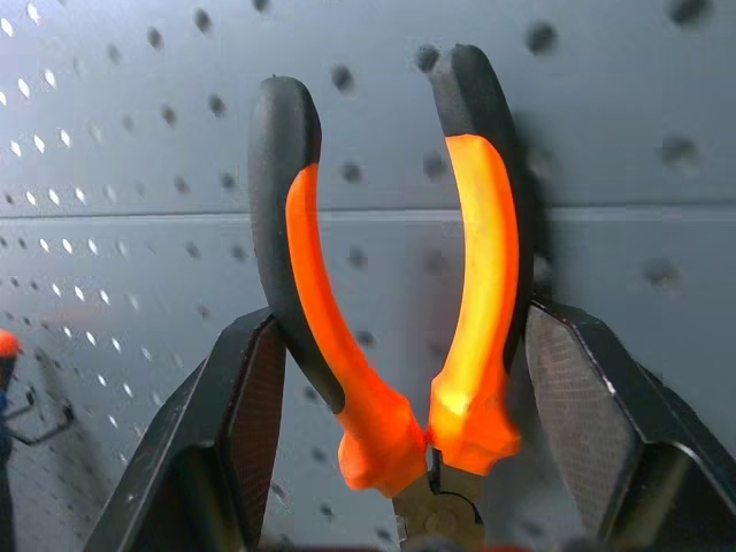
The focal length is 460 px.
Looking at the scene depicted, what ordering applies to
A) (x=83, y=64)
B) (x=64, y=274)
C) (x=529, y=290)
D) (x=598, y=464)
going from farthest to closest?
(x=64, y=274) > (x=83, y=64) > (x=529, y=290) > (x=598, y=464)

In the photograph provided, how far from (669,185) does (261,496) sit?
9.5 centimetres

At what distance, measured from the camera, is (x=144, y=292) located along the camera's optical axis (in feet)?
0.587

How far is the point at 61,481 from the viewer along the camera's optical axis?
0.947 ft

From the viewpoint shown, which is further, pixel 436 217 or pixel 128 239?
pixel 128 239

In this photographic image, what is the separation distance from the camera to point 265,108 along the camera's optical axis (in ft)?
0.251

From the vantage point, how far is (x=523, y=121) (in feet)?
0.319

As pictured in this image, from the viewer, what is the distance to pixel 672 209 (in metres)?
0.089

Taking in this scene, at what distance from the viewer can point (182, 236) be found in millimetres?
159

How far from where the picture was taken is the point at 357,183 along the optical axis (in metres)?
0.121

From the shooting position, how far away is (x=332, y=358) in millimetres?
83

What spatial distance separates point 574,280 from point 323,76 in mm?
80

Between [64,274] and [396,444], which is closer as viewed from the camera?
[396,444]

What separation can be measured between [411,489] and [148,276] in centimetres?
13.0

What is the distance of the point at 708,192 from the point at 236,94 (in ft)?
0.392

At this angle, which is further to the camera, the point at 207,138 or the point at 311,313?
the point at 207,138

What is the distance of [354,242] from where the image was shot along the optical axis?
0.415 ft

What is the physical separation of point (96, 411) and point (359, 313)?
179 millimetres

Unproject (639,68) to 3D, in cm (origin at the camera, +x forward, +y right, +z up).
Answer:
(8.5, 5.2, 4.0)

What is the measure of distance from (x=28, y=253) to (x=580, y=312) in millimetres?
255

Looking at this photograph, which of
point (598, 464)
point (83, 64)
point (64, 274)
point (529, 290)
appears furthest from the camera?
point (64, 274)

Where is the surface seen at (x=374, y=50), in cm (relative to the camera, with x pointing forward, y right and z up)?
(10.9, 0.2, 5.5)

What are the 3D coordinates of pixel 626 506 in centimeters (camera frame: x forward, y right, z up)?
(6.4, 3.7, -3.2)
